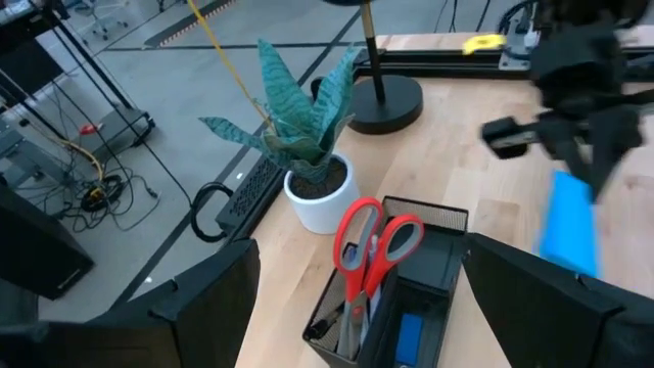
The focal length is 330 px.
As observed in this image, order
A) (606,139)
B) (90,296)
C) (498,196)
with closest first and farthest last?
(606,139), (498,196), (90,296)

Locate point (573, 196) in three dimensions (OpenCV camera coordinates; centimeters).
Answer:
(19.3, 0.7, 25.9)

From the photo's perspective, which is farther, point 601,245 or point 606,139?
point 601,245

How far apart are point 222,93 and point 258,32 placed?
3.696 ft

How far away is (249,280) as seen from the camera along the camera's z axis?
0.310ft

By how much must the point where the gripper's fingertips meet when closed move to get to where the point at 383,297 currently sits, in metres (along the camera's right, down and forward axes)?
(0.040, 0.084, 0.197)

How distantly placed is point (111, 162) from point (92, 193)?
0.370 m

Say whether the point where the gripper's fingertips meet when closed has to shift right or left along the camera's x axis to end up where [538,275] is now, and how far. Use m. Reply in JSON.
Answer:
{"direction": "right", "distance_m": 0.037}

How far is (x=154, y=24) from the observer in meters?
4.752

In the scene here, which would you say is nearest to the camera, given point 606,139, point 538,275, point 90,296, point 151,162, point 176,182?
point 538,275

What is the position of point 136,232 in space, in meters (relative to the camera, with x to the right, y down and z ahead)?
(-1.118, 0.261, 1.900)

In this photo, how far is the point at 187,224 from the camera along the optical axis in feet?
6.014

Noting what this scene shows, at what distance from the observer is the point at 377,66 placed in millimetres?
567

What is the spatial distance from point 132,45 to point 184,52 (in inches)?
49.08

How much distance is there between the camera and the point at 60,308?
167.8 centimetres

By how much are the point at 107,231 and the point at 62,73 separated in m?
2.464

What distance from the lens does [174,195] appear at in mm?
2036

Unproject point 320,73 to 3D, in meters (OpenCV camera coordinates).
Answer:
(-0.074, -0.902, 2.609)

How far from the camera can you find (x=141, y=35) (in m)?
4.579

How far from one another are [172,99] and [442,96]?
2.932 metres

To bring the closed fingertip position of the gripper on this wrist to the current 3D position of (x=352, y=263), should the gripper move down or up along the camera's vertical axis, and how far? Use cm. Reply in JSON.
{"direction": "down", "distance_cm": 4.9}

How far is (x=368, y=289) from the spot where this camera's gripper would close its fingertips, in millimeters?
212

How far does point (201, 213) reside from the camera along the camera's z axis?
70.93 inches

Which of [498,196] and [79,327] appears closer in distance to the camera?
[79,327]

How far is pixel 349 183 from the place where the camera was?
0.437m

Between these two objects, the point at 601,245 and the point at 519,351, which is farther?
the point at 601,245

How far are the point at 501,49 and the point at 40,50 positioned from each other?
423.4 cm
